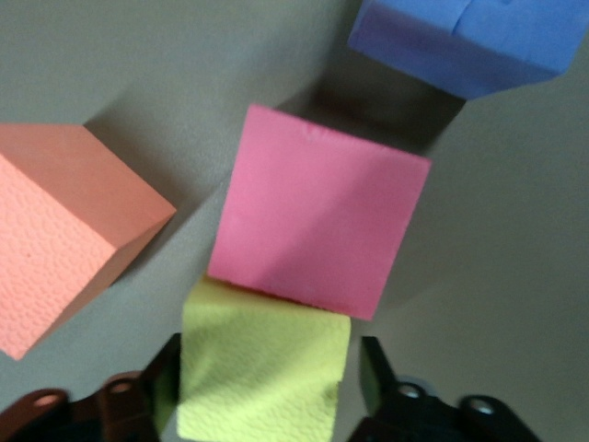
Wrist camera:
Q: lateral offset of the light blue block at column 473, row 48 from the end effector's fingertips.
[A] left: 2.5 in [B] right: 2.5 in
[B]
